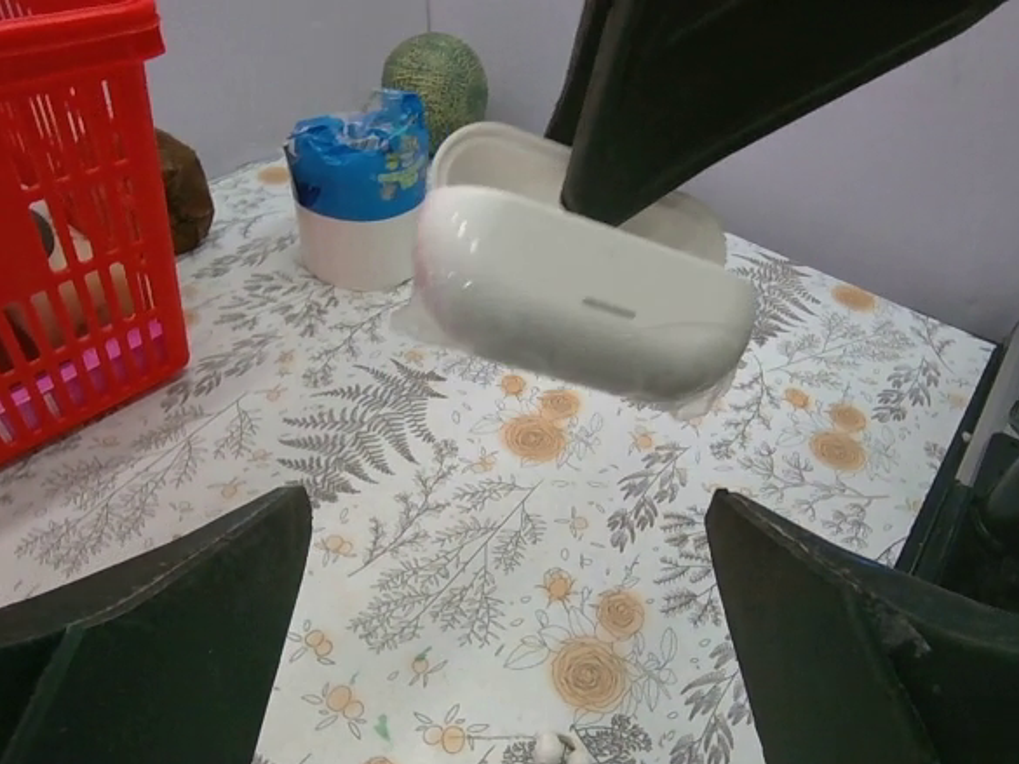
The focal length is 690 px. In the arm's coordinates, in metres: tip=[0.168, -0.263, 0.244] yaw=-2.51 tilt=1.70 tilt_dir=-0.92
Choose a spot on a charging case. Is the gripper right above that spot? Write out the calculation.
Charging case: pixel (539, 288)
Spot straight below the gripper: (509, 506)
Offset right in the image: about -0.001 m
Offset up in the image: about -0.001 m
Image right, in the arm's axes = (cos(yaw), sin(yaw)) = (cos(-2.51), sin(-2.51)) = (-0.807, -0.590)
Image up, in the arm's axes = (-sin(yaw), cos(yaw)) = (0.590, -0.807)
Move = offset right * image right + offset up * image up = -0.001 * (-0.807, -0.590) + (-0.001) * (0.590, -0.807) = (0.000, 0.001) m
Goal = tip + move = (0.168, -0.263) + (0.000, 0.001) = (0.168, -0.262) m
Length of the move = sqrt(0.000^2 + 0.001^2) = 0.001 m
Lined up (within 0.02 m)? 0.001 < 0.02, so yes
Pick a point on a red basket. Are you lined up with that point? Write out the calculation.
Red basket: pixel (79, 331)
Spot straight below the gripper: (509, 506)
Offset right in the image: about -0.258 m
Offset up in the image: about 0.244 m
Image right, in the arm's axes = (cos(yaw), sin(yaw)) = (cos(-2.51), sin(-2.51)) = (-0.807, -0.590)
Image up, in the arm's axes = (-sin(yaw), cos(yaw)) = (0.590, -0.807)
Move = offset right * image right + offset up * image up = -0.258 * (-0.807, -0.590) + 0.244 * (0.590, -0.807) = (0.352, -0.045) m
Goal = tip + move = (0.168, -0.263) + (0.352, -0.045) = (0.520, -0.308) m
Length of the move = sqrt(0.352^2 + (-0.045)^2) = 0.355 m
Lined up (within 0.02 m)? 0.355 >= 0.02, so no
